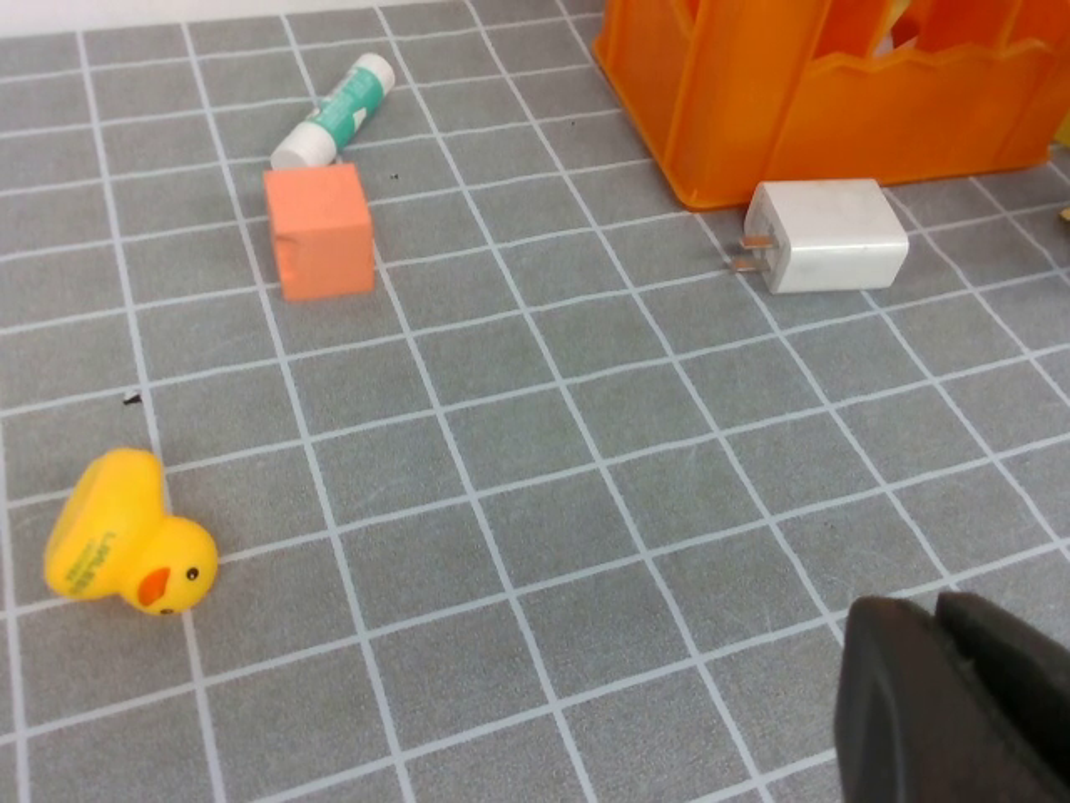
Query: If some code reports x(the orange cube at (318, 208)) > x(the white adapter) for this photo, which way across the image, right or left, does its x-axis run? Format: JSON
Result: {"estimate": "left"}
Query: Suppose someone rolled the orange cube at (318, 208) directly at the white adapter. Would it head toward the left or right of the photo? Format: JSON
Result: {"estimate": "right"}
Query: Towing the yellow duck and the white adapter away from the lens together, is the white adapter the trailing one? Format: JSON
Result: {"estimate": "no"}
Query: With y measured upward from the image's bottom edge, is the y of the white adapter less than the y of the yellow duck? Format: JSON
Result: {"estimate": "no"}
Query: Stitching this image onto the left end of a panorama, would the yellow duck sit nearer the stitch line than the far edge? Format: JSON
Result: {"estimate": "no"}
